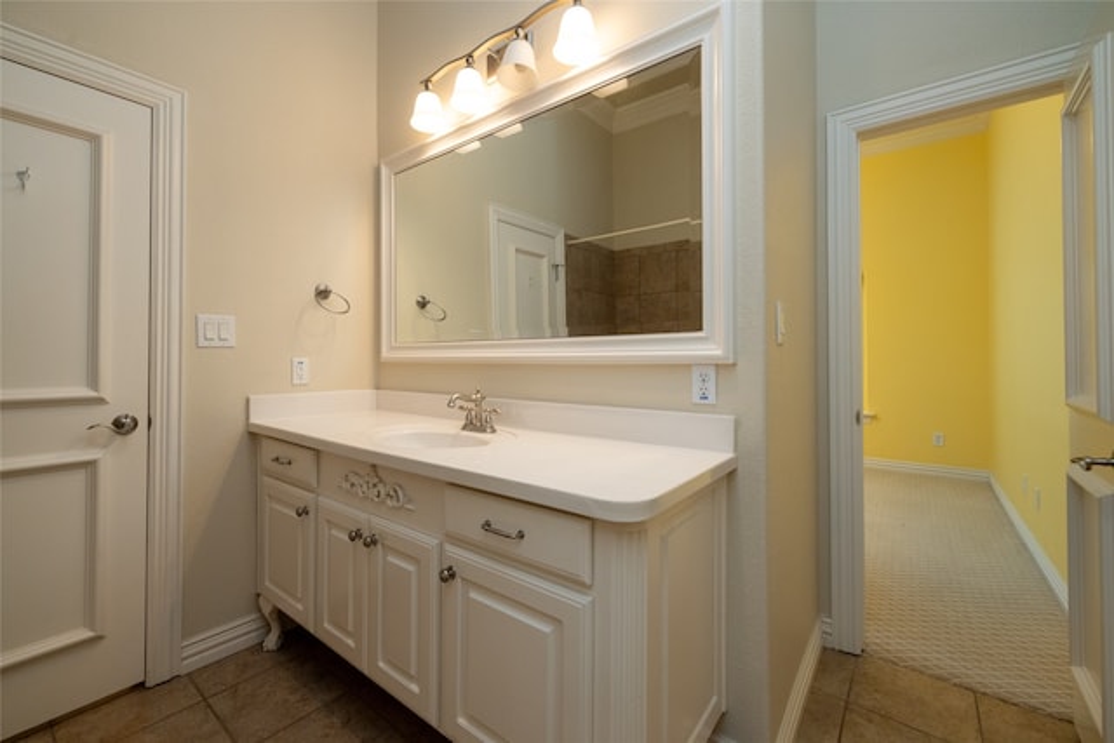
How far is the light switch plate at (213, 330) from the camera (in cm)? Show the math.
Opposite edges: (196, 330), (235, 330)
Actual span ~ 14.0 cm
Span in the image = 235 - 196 = 39 px
Focal length ~ 480 px
Depth = focal length * actual span / span in the image = 480 * 14.0 / 39 = 172.3 cm
